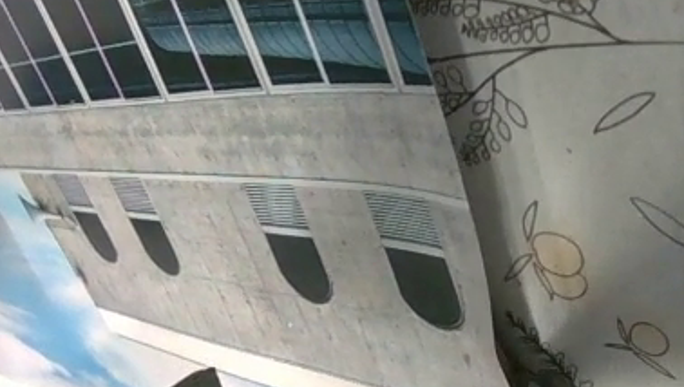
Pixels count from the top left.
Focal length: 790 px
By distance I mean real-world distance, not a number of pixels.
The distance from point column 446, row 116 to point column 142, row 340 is 171 mm.
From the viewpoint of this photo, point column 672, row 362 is 122 mm away.
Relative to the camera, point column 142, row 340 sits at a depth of 264 mm.
